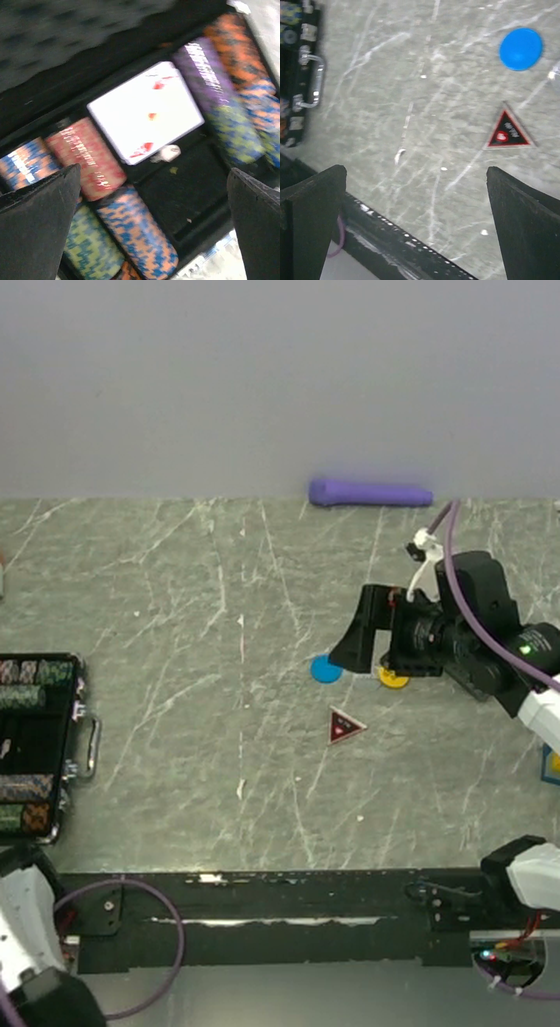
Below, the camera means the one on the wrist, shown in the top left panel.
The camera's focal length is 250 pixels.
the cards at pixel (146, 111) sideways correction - left: 0.012 metres
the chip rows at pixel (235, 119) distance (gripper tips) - 0.138 metres
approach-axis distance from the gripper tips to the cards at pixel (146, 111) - 0.098 metres
